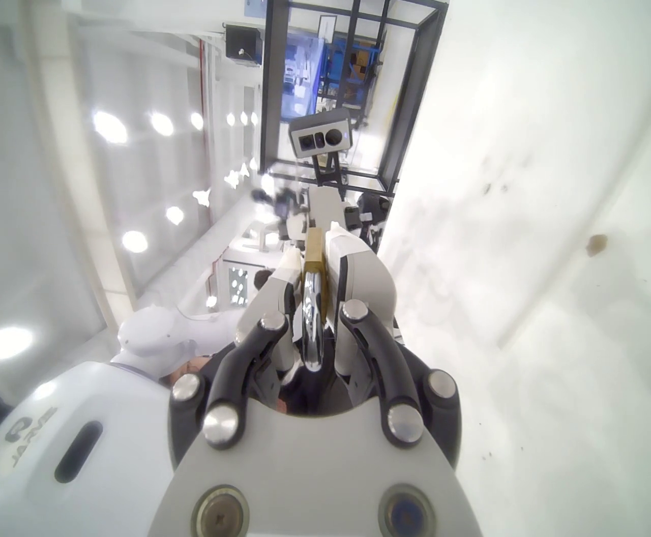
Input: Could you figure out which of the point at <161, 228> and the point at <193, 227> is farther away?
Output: point at <193, 227>
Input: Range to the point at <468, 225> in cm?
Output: 27
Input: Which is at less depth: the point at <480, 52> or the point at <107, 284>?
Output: point at <480, 52>
